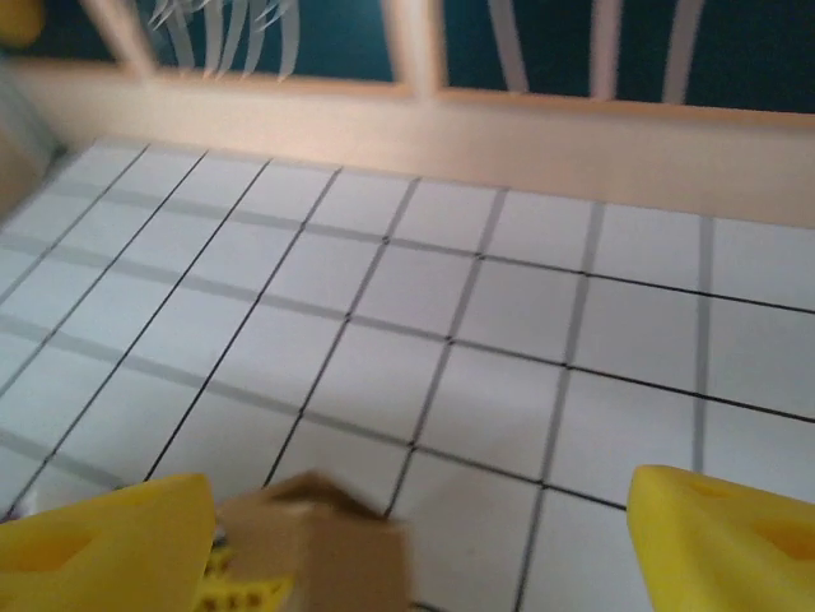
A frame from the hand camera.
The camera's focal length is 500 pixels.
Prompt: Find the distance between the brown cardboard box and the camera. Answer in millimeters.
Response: 192 mm

